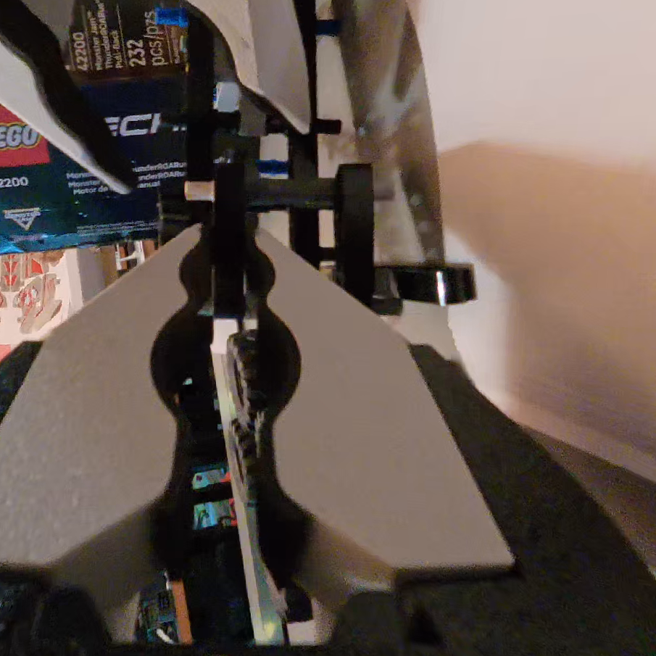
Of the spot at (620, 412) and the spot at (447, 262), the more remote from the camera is the spot at (447, 262).
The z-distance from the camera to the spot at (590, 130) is 4.0 inches.
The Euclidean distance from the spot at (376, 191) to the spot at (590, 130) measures 3.2 inches.
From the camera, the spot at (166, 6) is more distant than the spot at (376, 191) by 2.6 inches.
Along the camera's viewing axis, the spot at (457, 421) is 3.4 inches out.
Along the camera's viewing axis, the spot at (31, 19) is 5.2 inches out.
